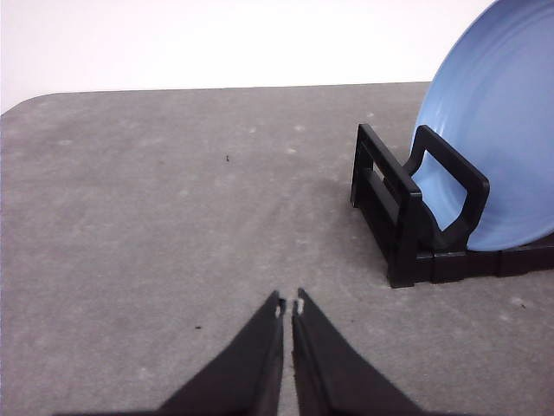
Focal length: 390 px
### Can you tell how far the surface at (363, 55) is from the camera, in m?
0.688

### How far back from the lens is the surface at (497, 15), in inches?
12.4

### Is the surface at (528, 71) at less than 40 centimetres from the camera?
yes

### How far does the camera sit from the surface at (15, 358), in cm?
23.8

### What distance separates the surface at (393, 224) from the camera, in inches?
11.0

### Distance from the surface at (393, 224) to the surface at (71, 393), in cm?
22.4

